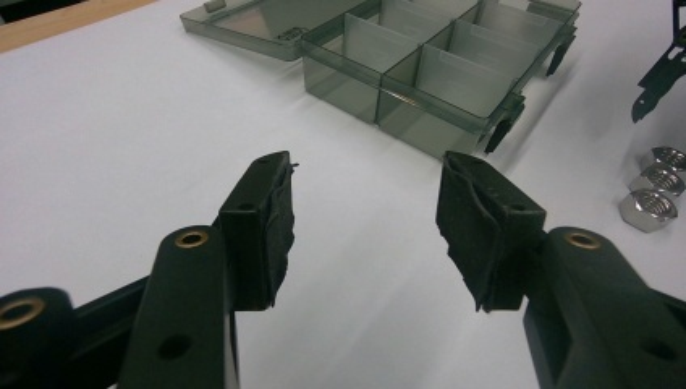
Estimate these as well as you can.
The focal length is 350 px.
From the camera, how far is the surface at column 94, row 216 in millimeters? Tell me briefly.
Somewhere near 180 mm.
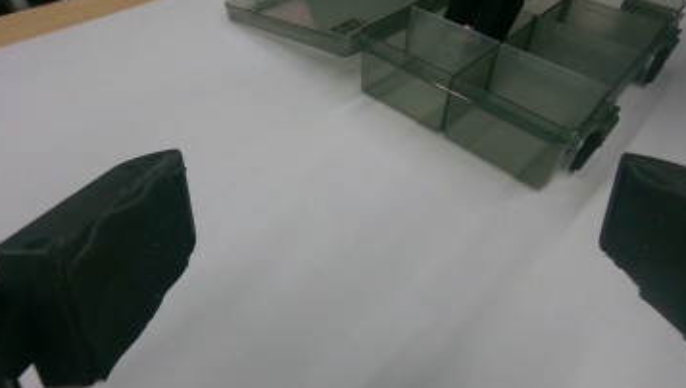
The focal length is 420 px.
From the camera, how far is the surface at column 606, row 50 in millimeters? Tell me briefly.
Somewhere near 232 mm.
